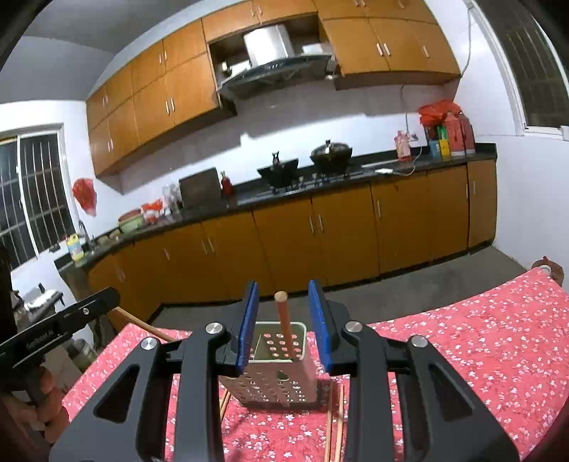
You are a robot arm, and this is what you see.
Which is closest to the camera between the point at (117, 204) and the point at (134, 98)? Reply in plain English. The point at (134, 98), I think.
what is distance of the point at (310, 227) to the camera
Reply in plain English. It's 1.39m away.
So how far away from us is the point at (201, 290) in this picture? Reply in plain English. 1.66m.
